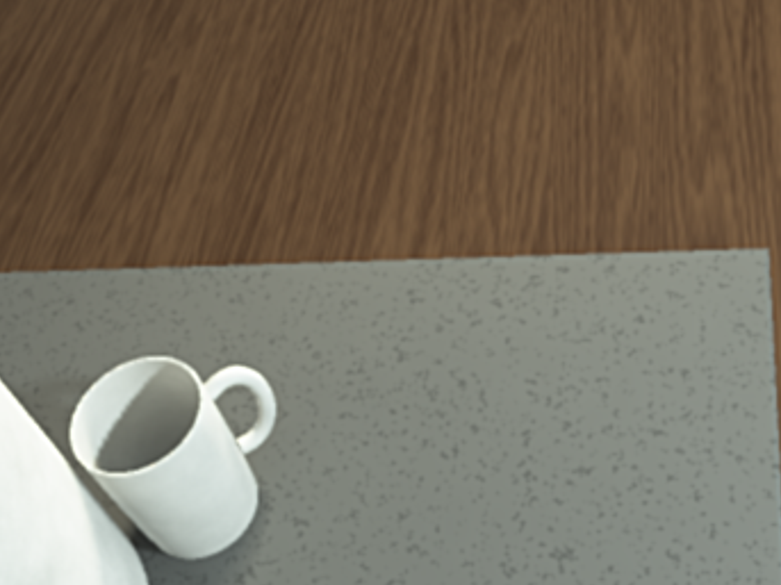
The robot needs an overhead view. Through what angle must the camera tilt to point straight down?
42 degrees

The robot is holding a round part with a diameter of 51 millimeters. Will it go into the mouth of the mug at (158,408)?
yes

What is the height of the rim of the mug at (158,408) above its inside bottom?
99 millimeters

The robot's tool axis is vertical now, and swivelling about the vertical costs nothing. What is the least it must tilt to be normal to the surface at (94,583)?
89 degrees

